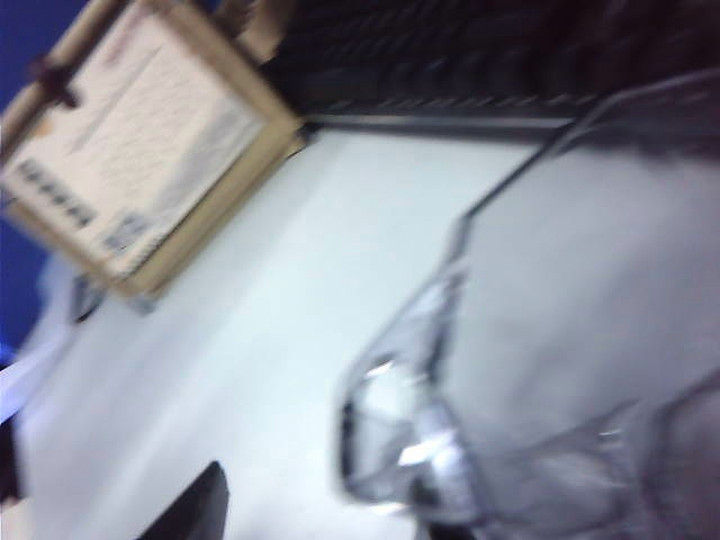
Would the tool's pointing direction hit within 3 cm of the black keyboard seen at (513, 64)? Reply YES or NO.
NO

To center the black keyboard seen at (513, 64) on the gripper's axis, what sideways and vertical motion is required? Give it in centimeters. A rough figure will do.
right by 7 cm, then up by 4 cm

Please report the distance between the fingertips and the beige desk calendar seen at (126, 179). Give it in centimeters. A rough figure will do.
around 34 cm

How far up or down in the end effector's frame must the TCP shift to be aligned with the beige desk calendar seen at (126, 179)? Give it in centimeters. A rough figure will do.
down by 6 cm

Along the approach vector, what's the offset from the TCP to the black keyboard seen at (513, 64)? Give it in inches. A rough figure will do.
around 6 in

